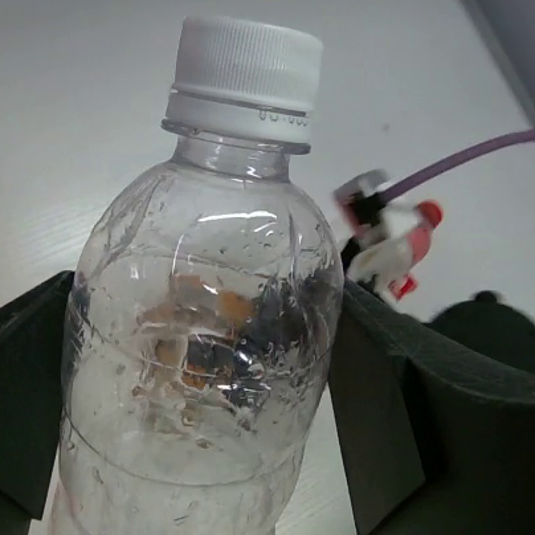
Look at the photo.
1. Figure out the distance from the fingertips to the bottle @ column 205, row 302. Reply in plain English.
The distance from the fingertips to the bottle @ column 205, row 302 is 4.9 cm.
